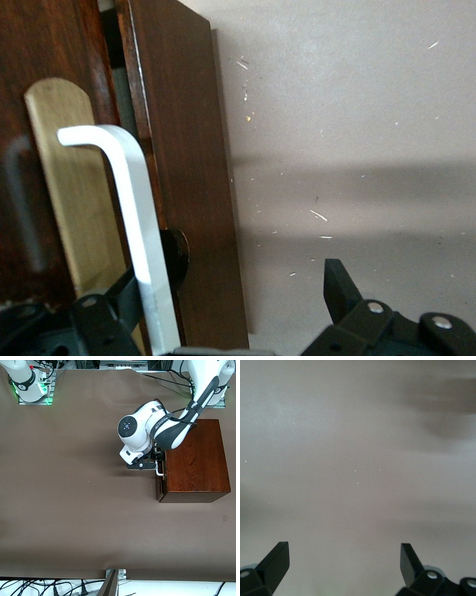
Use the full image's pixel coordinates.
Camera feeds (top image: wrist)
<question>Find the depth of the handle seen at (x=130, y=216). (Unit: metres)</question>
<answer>It's roughly 0.114 m from the lens.</answer>
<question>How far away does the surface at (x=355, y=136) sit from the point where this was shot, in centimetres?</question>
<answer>22.8 cm or so.</answer>
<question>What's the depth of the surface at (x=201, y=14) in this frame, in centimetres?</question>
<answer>I'd estimate 24.6 cm.</answer>
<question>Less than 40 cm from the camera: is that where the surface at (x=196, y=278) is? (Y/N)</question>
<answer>Y</answer>
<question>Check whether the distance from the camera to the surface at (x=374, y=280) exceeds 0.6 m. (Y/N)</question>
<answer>N</answer>
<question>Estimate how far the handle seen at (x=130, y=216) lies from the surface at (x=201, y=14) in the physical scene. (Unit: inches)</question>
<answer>Just about 8.1 in.</answer>
